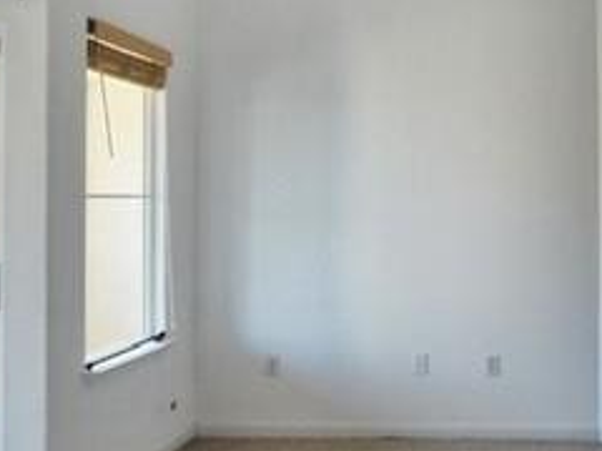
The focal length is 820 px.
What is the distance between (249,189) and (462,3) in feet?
5.34

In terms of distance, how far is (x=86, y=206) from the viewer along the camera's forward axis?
3792 millimetres

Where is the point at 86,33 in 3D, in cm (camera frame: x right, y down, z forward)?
(-90, -83, 367)

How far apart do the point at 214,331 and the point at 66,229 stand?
150 centimetres

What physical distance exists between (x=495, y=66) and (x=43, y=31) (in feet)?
7.83

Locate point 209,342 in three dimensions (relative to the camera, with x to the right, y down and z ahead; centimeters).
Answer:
(-51, 67, 488)

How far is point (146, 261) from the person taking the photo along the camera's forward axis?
4.48 metres

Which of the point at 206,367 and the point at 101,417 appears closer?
the point at 101,417

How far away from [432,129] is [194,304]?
1.70 meters

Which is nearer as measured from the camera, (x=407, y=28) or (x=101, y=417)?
(x=101, y=417)

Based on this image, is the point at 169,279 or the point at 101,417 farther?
the point at 169,279

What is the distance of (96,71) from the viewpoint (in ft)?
12.5

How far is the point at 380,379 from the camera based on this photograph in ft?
15.4

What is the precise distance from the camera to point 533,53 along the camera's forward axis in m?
4.45

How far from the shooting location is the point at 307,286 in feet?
15.6

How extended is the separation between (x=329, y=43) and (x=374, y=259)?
1269 mm

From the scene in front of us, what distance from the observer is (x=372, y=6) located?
15.2 ft

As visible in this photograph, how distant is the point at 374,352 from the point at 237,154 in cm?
140

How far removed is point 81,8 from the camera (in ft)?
11.9

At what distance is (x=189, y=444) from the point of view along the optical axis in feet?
15.4

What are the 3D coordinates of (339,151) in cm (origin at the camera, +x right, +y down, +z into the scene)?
(24, -43, 471)
